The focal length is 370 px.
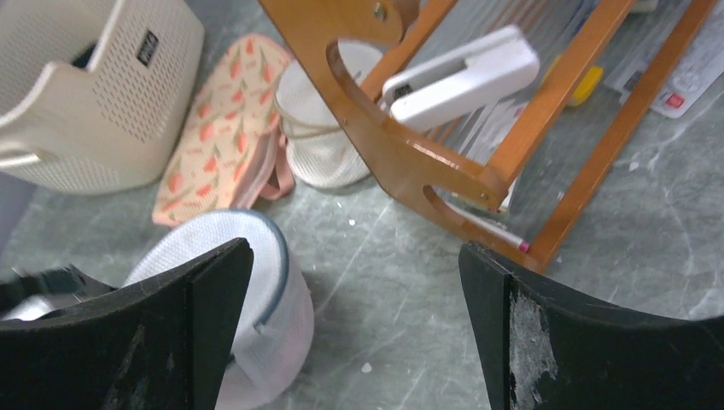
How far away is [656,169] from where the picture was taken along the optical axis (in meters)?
0.361

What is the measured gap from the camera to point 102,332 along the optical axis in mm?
67

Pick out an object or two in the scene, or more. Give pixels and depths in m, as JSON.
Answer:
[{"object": "bag", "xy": [212, 145], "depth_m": 0.527}]

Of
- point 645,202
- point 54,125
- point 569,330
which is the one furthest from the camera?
point 54,125

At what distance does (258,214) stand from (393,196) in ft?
0.527

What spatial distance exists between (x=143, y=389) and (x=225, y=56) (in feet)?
1.985

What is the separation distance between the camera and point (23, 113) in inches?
15.50

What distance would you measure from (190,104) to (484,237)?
521 millimetres

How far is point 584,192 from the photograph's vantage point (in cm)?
35.1

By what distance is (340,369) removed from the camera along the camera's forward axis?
380 mm

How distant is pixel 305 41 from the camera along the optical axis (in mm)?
212

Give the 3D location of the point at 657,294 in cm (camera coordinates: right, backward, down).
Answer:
(25.4, -32.2, 8.0)

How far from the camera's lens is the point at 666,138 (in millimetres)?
370

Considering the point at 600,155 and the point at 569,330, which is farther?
the point at 600,155

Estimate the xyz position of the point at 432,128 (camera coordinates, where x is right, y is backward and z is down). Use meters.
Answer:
(0.046, -0.267, -0.054)

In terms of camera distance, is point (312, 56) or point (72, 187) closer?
point (312, 56)

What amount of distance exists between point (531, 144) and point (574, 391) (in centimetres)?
20.0

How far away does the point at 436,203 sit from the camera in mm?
348
